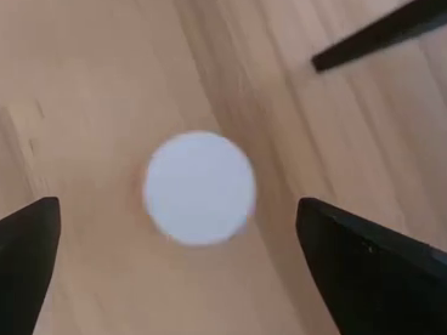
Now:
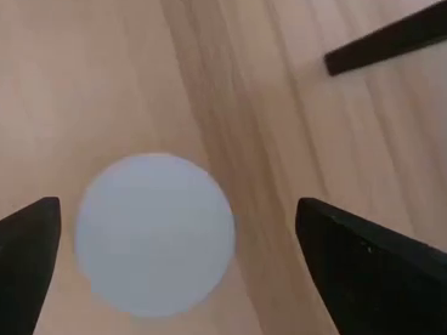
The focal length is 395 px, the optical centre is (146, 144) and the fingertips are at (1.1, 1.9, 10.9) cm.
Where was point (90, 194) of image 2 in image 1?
[150, 174]
